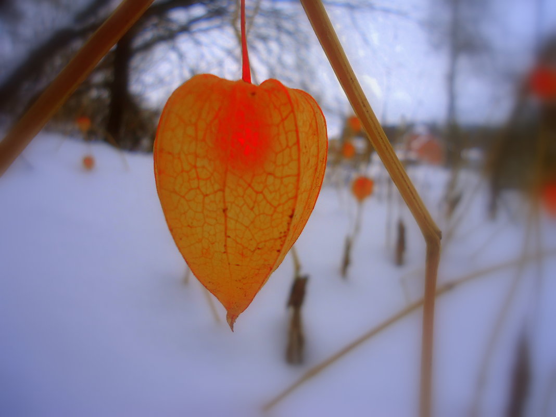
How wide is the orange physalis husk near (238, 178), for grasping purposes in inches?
About 1.4 inches.

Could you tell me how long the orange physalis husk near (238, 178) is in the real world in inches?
About 2.1 inches.

